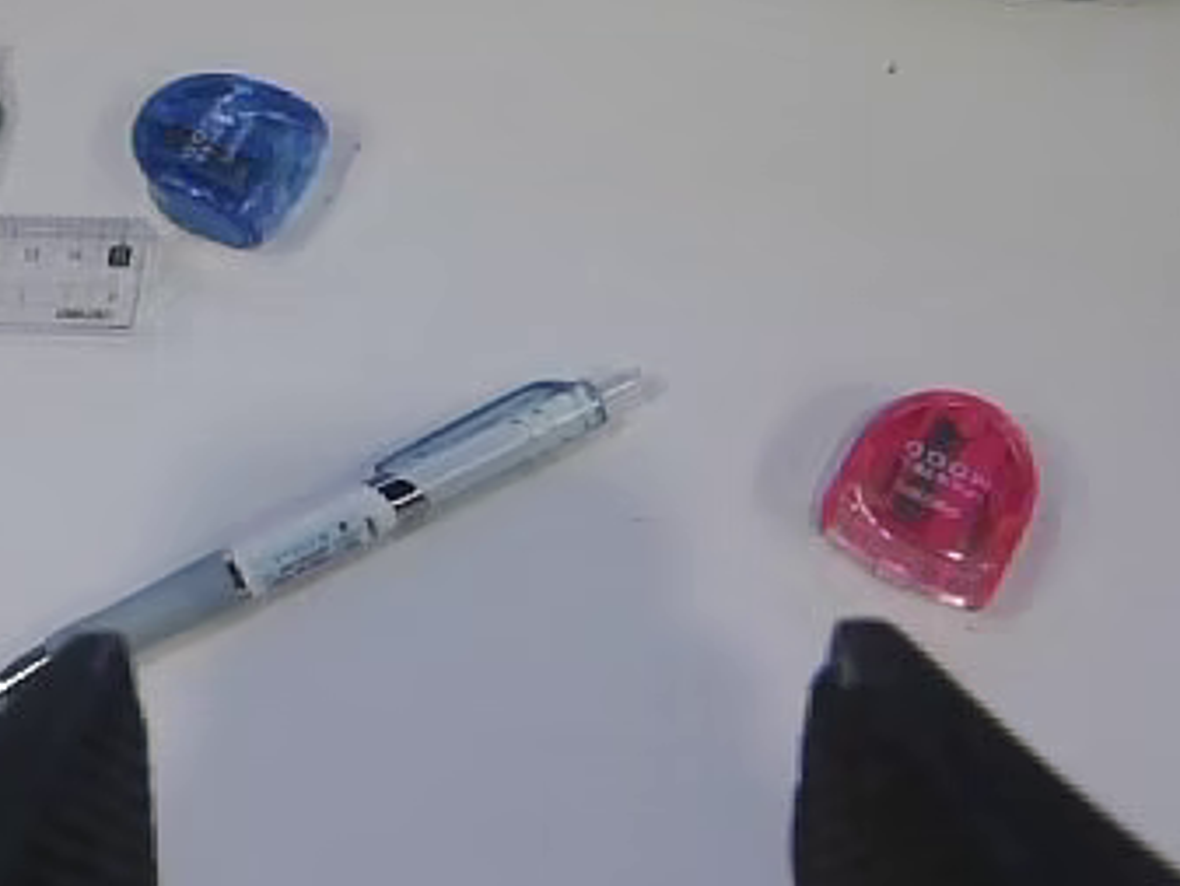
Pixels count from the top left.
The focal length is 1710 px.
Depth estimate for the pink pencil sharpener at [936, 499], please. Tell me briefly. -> The pink pencil sharpener at [936, 499] lies at roughly 13.3 in from the camera.
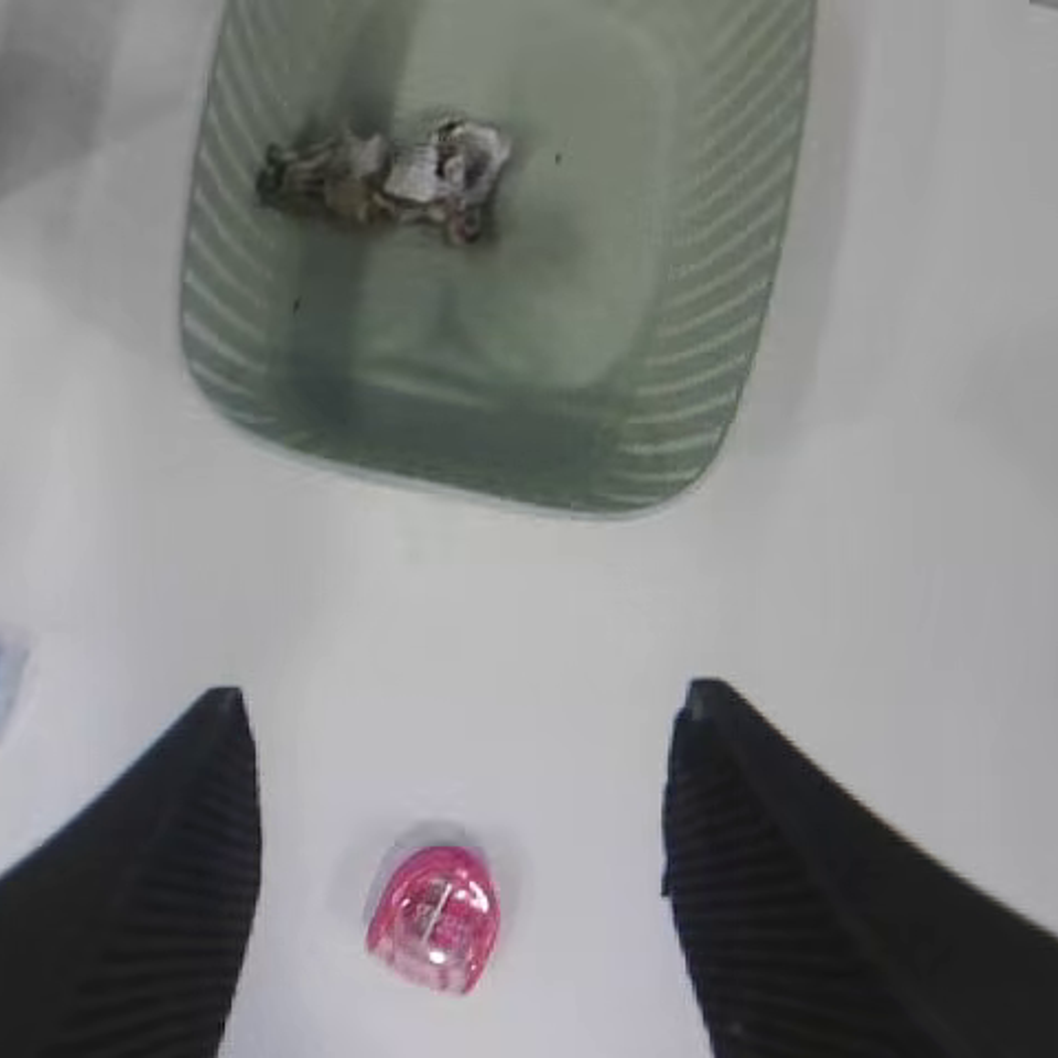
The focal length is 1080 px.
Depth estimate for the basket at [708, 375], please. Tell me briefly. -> The basket at [708, 375] lies at roughly 12.1 in from the camera.
